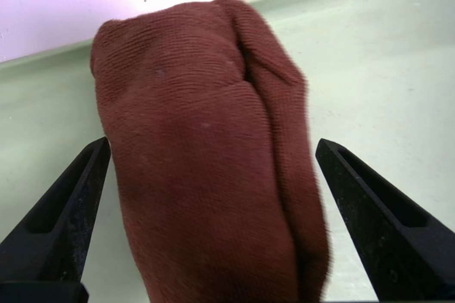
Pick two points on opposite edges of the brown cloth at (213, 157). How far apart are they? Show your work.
Real size ≈ 7.2 cm
Edge pixels: (116, 171), (309, 144)
Apparent size = √((309 - 116)² + (171 - 144)²) = 195 px
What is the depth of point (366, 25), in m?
0.138
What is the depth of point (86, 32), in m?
0.152
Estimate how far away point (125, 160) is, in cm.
9.9
